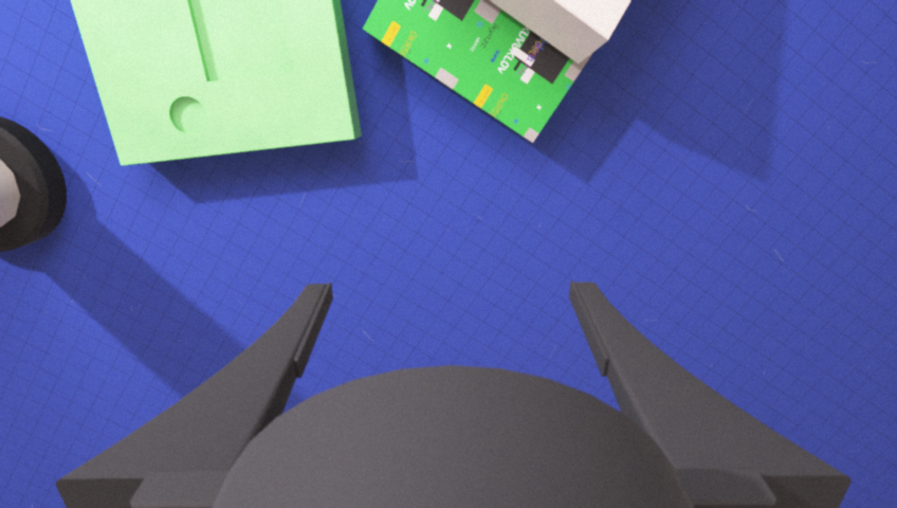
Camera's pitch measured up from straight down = 18 deg
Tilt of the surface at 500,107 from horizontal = 0 deg
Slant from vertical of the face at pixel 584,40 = 19 deg
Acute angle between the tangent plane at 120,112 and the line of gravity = 90 deg
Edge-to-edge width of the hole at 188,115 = 23 mm
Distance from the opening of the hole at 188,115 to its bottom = 4 mm
